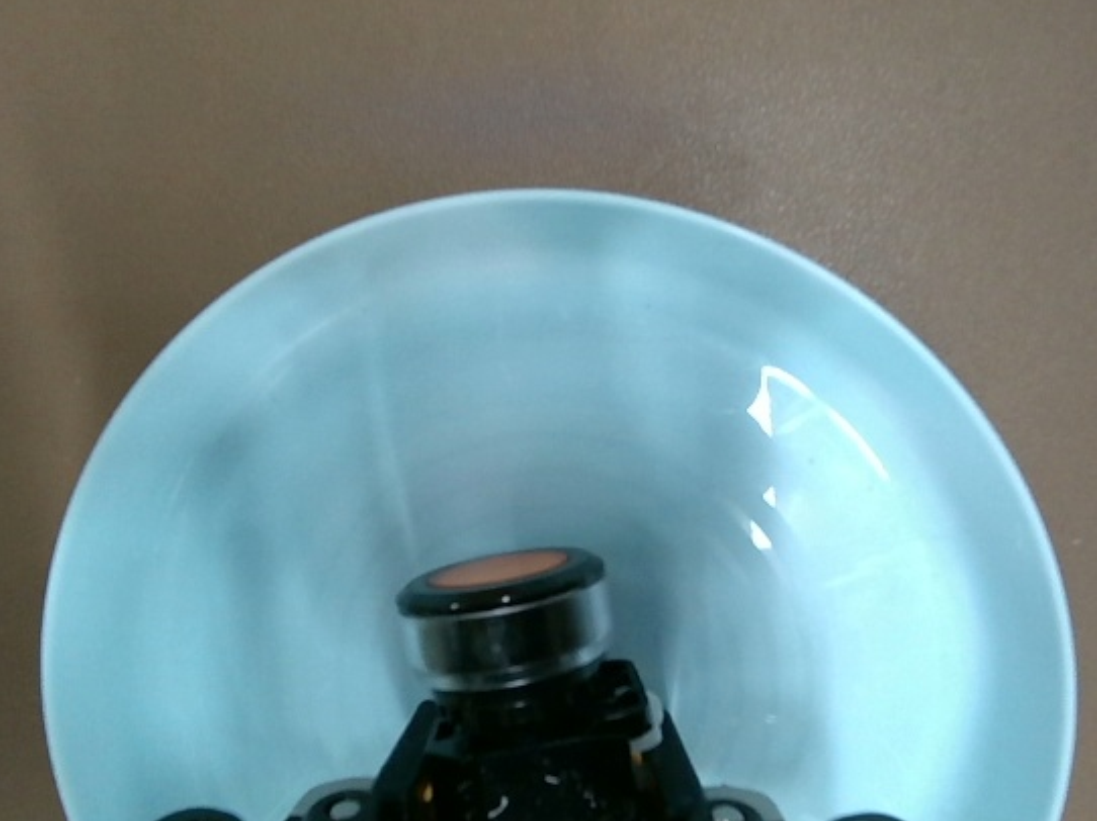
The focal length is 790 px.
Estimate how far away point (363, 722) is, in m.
0.16
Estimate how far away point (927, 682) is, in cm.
14.7
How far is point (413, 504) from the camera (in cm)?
14.8
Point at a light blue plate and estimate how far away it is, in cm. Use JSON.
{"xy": [466, 375], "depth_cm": 14.3}
